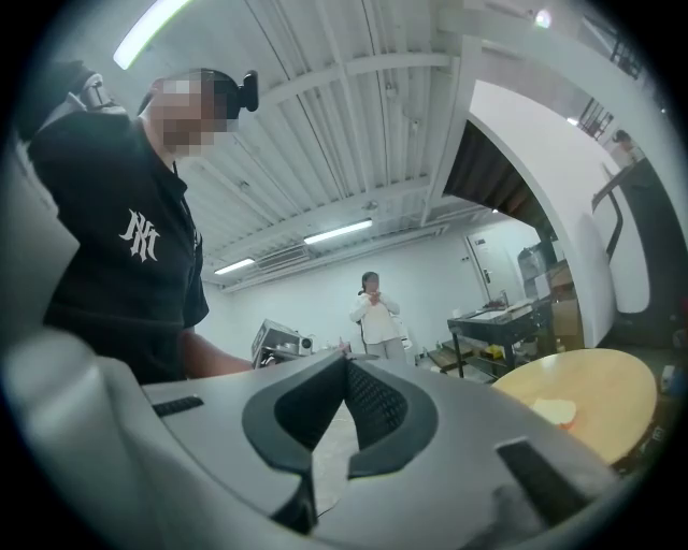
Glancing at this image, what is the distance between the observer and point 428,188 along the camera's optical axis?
216.7cm

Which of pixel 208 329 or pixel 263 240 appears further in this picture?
pixel 208 329

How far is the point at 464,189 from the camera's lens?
2.102 m

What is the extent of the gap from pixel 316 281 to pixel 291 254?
3.000 feet

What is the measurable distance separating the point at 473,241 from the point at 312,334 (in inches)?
175.68

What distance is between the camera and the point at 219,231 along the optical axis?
244.2cm

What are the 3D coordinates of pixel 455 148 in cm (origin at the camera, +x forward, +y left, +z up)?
(143.3, -134.5, 150.2)

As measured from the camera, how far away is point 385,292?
3494mm

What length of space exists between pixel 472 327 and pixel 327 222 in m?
2.707

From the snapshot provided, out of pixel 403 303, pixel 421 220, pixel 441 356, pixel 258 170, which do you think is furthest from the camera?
pixel 403 303

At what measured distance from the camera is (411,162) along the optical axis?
1906mm

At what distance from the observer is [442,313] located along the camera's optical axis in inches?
123.23

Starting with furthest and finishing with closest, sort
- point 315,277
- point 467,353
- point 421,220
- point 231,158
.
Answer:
point 315,277, point 421,220, point 467,353, point 231,158

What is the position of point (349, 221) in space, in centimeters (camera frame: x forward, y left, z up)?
(306.0, -12.9, 100.4)

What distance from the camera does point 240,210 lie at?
2143mm

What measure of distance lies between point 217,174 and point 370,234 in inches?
120.74

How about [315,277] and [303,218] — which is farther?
[315,277]

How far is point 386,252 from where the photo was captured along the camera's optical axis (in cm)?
368.1

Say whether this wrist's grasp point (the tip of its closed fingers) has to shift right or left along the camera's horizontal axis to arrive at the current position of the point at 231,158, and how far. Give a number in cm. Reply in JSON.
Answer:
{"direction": "left", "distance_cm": 122.5}

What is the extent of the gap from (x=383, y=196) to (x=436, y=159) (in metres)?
0.910

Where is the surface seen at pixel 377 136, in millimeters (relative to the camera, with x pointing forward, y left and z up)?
(1510, -394, 1560)

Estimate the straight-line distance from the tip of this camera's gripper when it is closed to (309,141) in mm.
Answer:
2029

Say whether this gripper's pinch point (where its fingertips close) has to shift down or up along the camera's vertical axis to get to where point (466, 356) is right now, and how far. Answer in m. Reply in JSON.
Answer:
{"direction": "down", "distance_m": 1.184}

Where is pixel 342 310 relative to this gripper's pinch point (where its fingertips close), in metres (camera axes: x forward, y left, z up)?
(3.509, 0.013, -0.797)

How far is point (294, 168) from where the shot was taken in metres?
1.734

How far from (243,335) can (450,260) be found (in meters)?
5.817

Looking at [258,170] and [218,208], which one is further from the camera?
[218,208]
